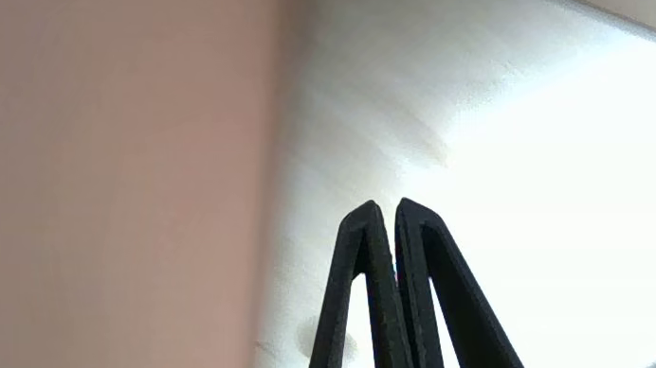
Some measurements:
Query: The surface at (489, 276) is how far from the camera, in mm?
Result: From where the picture was taken, the surface at (489, 276) is about 790 mm away.
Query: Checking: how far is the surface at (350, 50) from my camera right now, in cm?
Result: The distance from the camera to the surface at (350, 50) is 105 cm.
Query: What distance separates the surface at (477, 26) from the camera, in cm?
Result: The estimated depth of the surface at (477, 26) from the camera is 105 cm.
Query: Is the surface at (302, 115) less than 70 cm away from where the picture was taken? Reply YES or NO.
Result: NO
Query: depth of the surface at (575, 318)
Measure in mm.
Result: In this image, the depth of the surface at (575, 318) is roughly 744 mm.
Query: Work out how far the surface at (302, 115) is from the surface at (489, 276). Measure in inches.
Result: The direct distance between the surface at (302, 115) and the surface at (489, 276) works out to 15 in.
